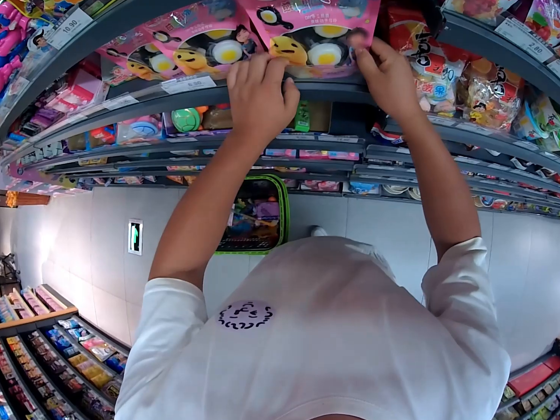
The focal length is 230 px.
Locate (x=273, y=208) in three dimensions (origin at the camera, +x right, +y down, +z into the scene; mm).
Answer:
(-35, -8, 1328)

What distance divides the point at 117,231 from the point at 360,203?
1863 mm

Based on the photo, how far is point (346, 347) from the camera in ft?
0.632

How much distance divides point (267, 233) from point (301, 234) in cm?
23.4

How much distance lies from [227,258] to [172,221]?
706 millimetres

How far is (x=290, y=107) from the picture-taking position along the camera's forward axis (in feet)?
0.997

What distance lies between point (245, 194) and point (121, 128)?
34.16 inches

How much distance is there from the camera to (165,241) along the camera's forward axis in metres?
0.302

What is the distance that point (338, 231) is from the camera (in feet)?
4.464

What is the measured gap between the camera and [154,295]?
254 millimetres

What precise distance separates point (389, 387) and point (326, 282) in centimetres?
17.8

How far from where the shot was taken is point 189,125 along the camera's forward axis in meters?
0.576

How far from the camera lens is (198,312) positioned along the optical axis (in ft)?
0.894

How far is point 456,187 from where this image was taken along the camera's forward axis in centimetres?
24.7

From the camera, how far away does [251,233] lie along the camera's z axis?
51.62 inches

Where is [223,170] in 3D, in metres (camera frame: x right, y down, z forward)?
(-0.076, -0.053, 0.305)

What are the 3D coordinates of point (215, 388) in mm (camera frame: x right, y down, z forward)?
(-58, 169, 165)
